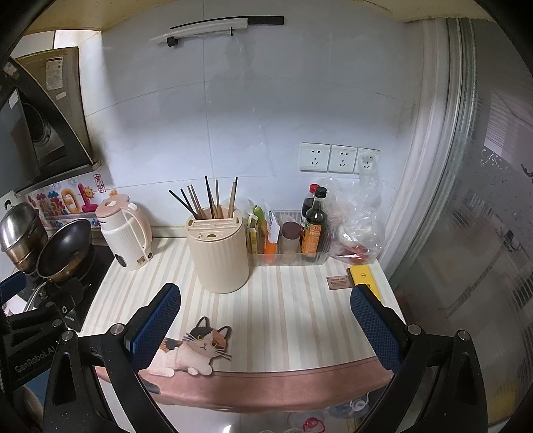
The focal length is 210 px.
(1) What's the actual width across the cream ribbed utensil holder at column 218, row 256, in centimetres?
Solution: 14.4 cm
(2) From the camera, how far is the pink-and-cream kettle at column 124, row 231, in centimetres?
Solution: Its depth is about 52.7 cm.
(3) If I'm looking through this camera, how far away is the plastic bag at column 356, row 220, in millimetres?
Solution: 589 mm or so.
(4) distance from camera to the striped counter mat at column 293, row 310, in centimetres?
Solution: 53.3 cm from the camera.
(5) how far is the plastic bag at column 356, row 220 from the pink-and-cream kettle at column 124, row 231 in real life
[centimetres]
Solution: The distance is about 72.0 cm.
